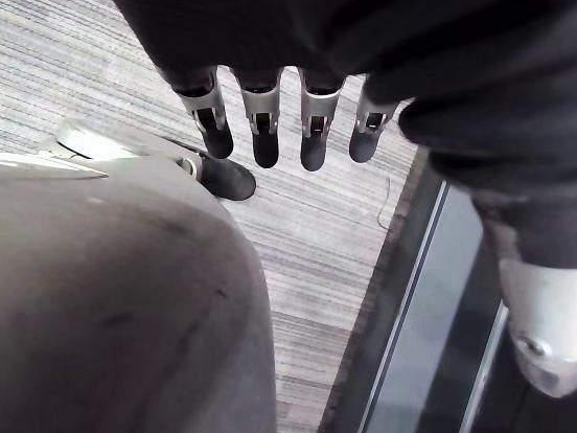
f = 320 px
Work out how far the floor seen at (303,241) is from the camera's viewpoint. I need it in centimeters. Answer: The camera is 60.3cm from the floor seen at (303,241).
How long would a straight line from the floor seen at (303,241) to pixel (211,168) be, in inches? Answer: Close to 8.3in.
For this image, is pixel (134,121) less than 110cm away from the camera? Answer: yep
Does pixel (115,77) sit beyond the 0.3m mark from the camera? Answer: yep
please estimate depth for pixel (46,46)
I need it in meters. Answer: Roughly 0.508m.
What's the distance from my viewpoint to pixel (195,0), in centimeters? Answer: 6.9cm, roughly.
